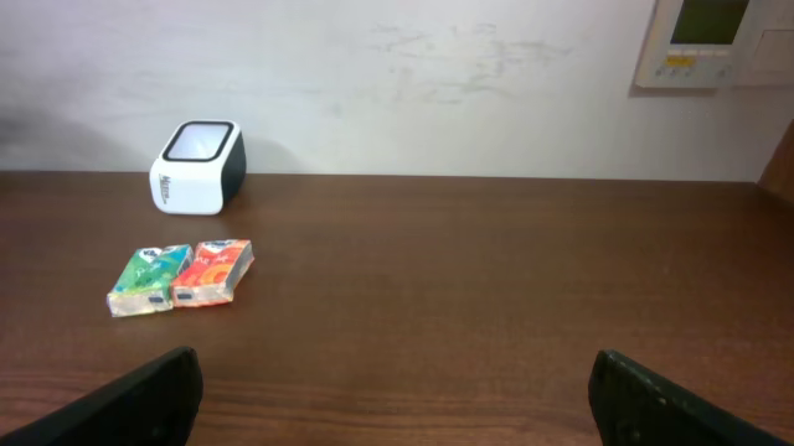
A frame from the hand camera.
**how far forward along the approach axis is the orange Kleenex pack near [202, 286] relative to the finger tips
Use m. Just the number.**
0.221

**You're trying to reach the orange Kleenex pack near [202, 286]. Move left or right?**
left

